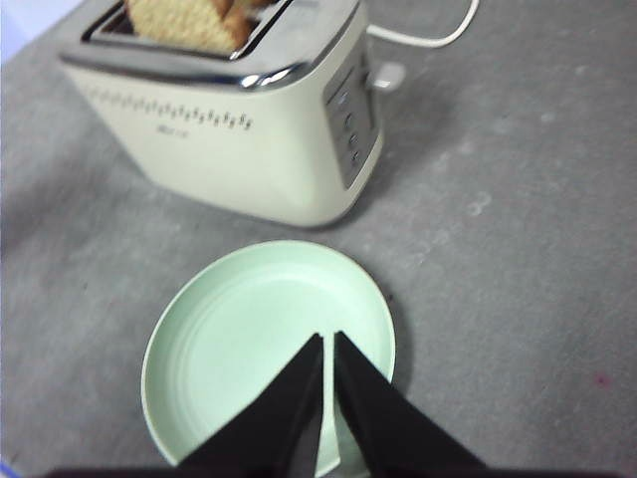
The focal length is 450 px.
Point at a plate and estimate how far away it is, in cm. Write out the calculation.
Location: (237, 323)
Opposite edges: (141, 383), (377, 289)
Size in pixels = √((377 - 141)² + (383 - 289)²) = 254 px
Real size ≈ 19.9 cm
Depth = focal length · real size / size in pixels = 450 · 19.9 / 254 = 35.3 cm
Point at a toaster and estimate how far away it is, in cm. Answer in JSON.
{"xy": [264, 129], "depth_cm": 32.2}
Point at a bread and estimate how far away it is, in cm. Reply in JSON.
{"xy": [211, 25], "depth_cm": 32.6}
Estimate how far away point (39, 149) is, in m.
0.601
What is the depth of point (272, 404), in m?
0.083
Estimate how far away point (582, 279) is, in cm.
36.2
